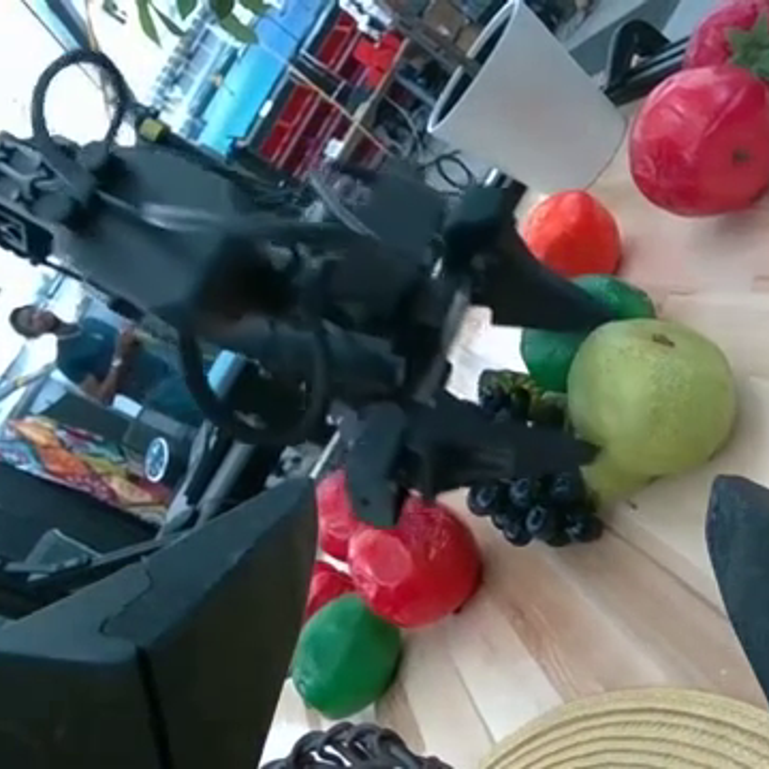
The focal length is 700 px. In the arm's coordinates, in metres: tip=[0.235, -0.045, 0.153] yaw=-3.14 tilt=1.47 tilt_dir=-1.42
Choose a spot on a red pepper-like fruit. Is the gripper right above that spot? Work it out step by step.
Red pepper-like fruit: pixel (415, 558)
Going straight down, the gripper lands: right of the picture
Offset right in the picture ~ -0.205 m
Offset up in the picture ~ 0.220 m
Picture right, in the arm's axes = (cos(yaw), sin(yaw)) = (cos(-3.14), sin(-3.14)) = (-1.000, -0.002)
Picture up, in the arm's axes = (-sin(yaw), cos(yaw)) = (0.002, -1.000)
Move = offset right * picture right + offset up * picture up = -0.205 * (-1.000, -0.002) + 0.220 * (0.002, -1.000) = (0.205, -0.220) m
Goal = tip + move = (0.235, -0.045) + (0.205, -0.220) = (0.440, -0.265) m
Distance to move = sqrt(0.205**2 + (-0.220)**2) = 0.301 m
Lined up (within 0.02 m)? 0.301 >= 0.02, so no
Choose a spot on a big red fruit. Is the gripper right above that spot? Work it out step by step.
Big red fruit: pixel (705, 142)
Going straight down, the gripper lands: right of the picture
Offset right in the picture ~ 0.067 m (as if seen from straight overhead; perspective puts the point's pixel left of the landing spot)
Offset up in the picture ~ 0.294 m
Picture right, in the arm's axes = (cos(yaw), sin(yaw)) = (cos(-3.14), sin(-3.14)) = (-1.000, -0.002)
Picture up, in the arm's axes = (-sin(yaw), cos(yaw)) = (0.002, -1.000)
Move = offset right * picture right + offset up * picture up = 0.067 * (-1.000, -0.002) + 0.294 * (0.002, -1.000) = (-0.066, -0.294) m
Goal = tip + move = (0.235, -0.045) + (-0.066, -0.294) = (0.169, -0.339) m
Distance to move = sqrt((-0.066)**2 + (-0.294)**2) = 0.301 m
Lined up (within 0.02 m)? 0.301 >= 0.02, so no
